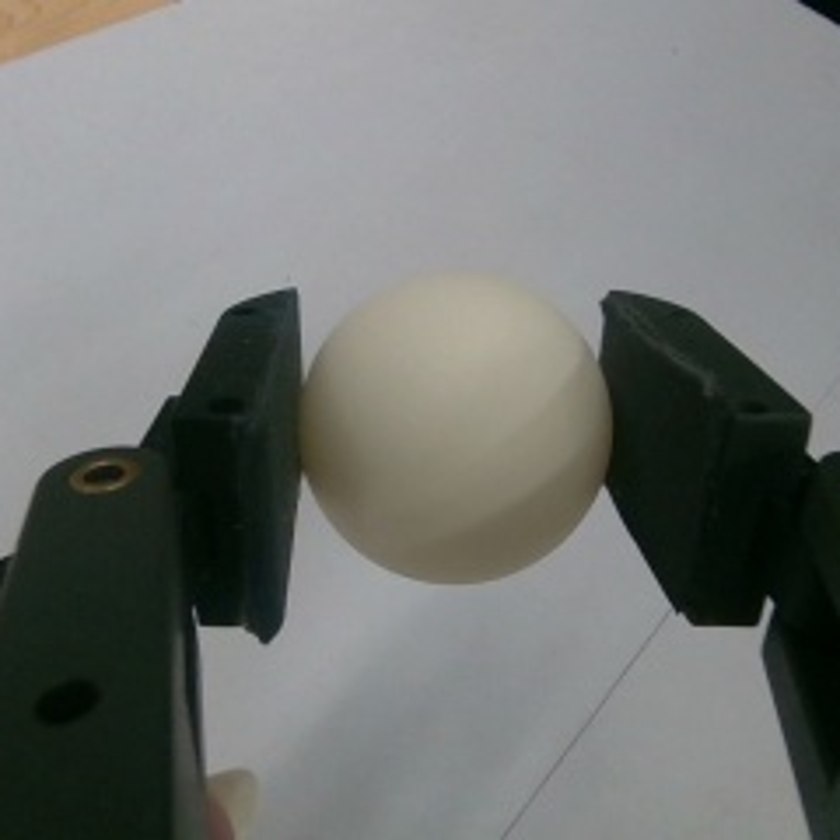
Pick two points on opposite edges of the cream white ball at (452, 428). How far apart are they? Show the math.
Physical span: about 4.3 cm
Endpoints: (302, 428), (610, 428)
Span in pixels = 610 - 302 = 308 px
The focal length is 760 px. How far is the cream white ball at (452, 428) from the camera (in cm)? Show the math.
Depth = focal length * physical span / span in pixels = 760 * 4.3 / 308 = 10.6 cm
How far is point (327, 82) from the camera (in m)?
0.309
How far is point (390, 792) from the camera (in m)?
0.176
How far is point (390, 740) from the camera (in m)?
0.182
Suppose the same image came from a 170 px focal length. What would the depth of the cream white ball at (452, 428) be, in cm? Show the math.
Depth = focal length * physical span / span in pixels = 170 * 4.3 / 308 = 2.4 cm
